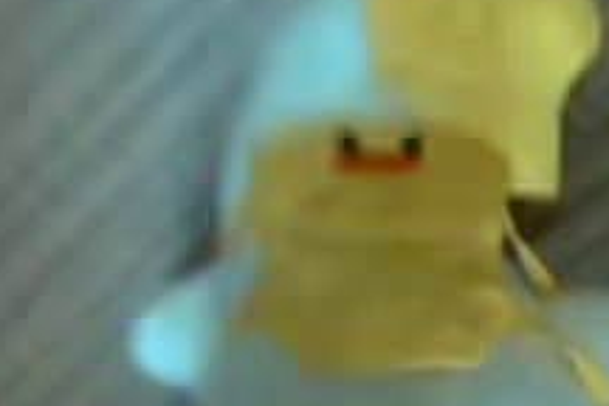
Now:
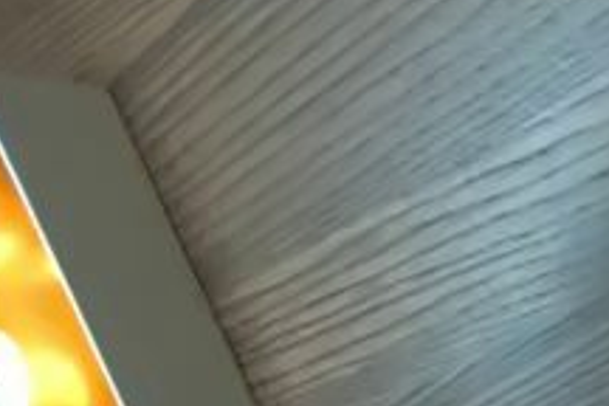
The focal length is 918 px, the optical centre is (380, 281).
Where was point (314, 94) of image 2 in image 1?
out of view
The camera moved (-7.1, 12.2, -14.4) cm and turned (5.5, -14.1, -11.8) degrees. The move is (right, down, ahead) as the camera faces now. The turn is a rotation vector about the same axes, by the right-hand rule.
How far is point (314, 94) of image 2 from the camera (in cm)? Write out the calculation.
Same point in image 1: out of view, so can't triangulate
Depth ≈ 38.1 cm
